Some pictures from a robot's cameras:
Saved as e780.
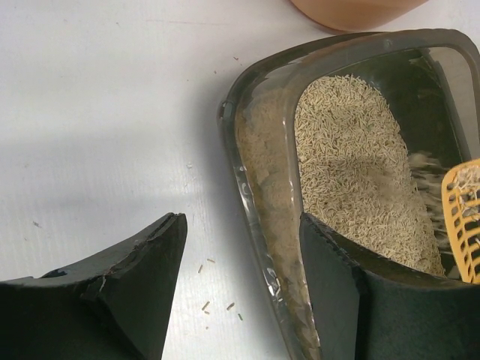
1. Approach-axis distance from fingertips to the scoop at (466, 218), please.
About 3.1 cm.
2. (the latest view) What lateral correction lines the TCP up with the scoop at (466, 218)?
15.7 cm to the right to line up with the scoop at (466, 218).
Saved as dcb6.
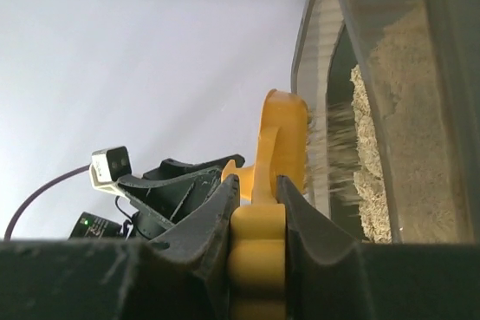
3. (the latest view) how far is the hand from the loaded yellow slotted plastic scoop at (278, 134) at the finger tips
The fingertips are 6.4 cm from the loaded yellow slotted plastic scoop at (278, 134).
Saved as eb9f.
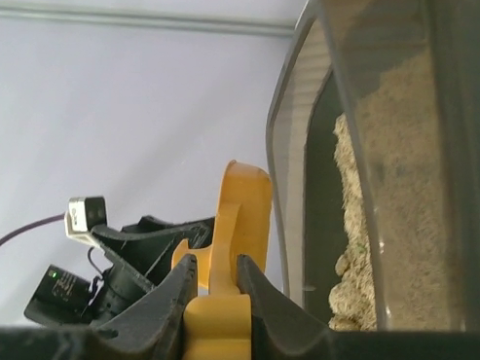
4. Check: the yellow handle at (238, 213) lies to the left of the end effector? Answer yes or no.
no
